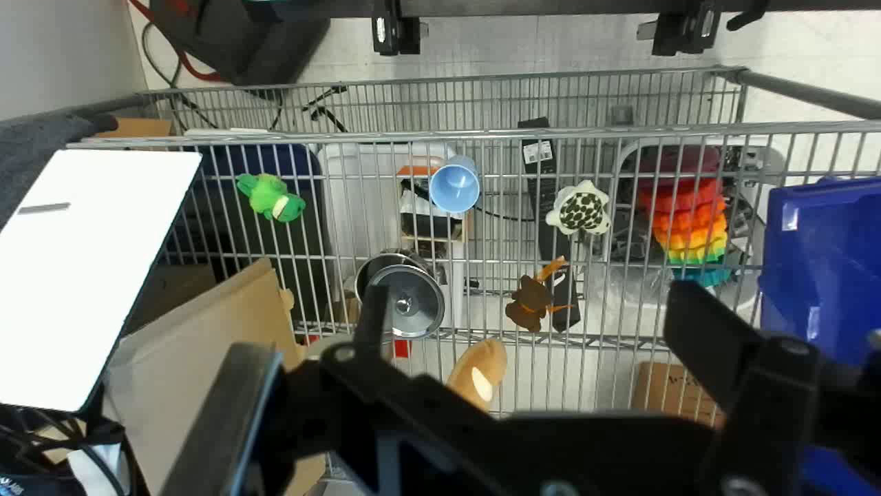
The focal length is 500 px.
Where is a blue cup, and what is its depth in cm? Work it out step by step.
Position in the image: (454, 186)
Endpoints: (439, 168), (475, 203)
Span in pixels = √((475 - 439)² + (203 - 168)²) = 50 px
Real span ≈ 5.0 cm
Distance from the camera = focal length · real span / span in pixels = 500 · 5.0 / 50 = 50.0 cm
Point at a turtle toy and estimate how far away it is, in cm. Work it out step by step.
Position in the image: (581, 209)
Endpoints: (551, 208), (608, 207)
Span in pixels = √((608 - 551)² + (208 - 207)²) = 57 px
Real span ≈ 5.8 cm
Distance from the camera = focal length · real span / span in pixels = 500 · 5.8 / 57 = 50.9 cm
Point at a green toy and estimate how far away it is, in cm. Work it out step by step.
Position in the image: (272, 196)
Endpoints: (245, 173), (294, 220)
Span in pixels = √((294 - 245)² + (220 - 173)²) = 68 px
Real span ≈ 7.6 cm
Distance from the camera = focal length · real span / span in pixels = 500 · 7.6 / 68 = 55.9 cm
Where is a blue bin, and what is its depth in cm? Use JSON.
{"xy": [819, 269], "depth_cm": 42.8}
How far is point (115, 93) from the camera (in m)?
1.241
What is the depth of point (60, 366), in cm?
47.8
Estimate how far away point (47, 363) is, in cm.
48.1
